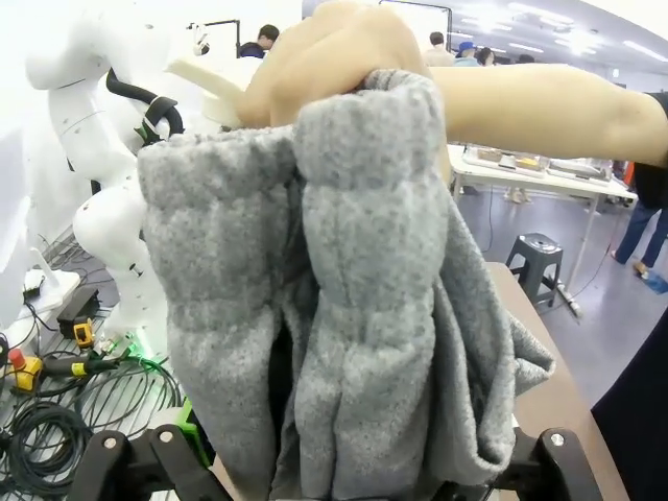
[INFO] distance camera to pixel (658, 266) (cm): 263
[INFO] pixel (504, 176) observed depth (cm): 167
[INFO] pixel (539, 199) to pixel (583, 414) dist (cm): 415
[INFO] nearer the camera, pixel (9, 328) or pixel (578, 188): pixel (9, 328)
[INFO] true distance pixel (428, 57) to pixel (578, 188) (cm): 271
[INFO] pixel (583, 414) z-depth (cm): 48
